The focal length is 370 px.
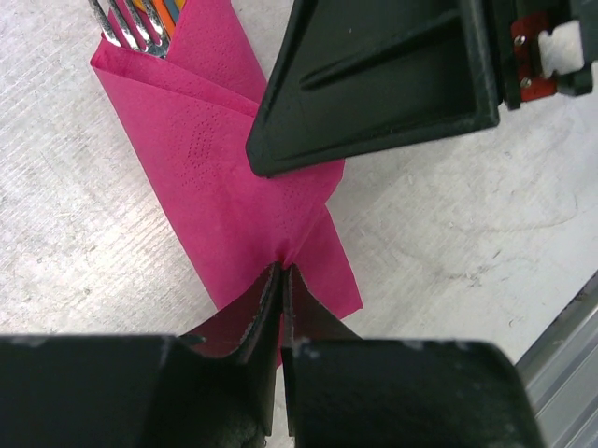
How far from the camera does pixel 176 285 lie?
178 millimetres

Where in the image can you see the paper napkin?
[224,187]

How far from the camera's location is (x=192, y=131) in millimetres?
163

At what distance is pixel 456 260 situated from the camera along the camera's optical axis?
205mm

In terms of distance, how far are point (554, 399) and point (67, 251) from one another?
283 millimetres

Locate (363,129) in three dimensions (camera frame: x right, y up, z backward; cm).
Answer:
(1.9, 2.8, -10.4)

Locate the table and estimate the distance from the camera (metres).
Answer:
(448, 233), 0.204 metres

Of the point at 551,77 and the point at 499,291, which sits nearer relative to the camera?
the point at 551,77

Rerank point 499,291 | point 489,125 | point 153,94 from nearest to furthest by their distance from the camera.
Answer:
point 489,125, point 153,94, point 499,291

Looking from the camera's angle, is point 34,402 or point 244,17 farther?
point 244,17

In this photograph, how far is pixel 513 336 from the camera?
0.696ft

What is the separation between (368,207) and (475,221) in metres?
0.064

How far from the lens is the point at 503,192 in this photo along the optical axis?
210mm

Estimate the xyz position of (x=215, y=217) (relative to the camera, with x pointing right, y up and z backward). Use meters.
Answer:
(-0.037, 0.005, -0.167)

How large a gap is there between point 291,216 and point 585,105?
19.9cm

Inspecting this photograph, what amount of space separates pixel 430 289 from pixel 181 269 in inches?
5.22

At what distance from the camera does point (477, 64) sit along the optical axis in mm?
74

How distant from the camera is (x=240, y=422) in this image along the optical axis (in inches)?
2.42

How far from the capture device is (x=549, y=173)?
0.216 m
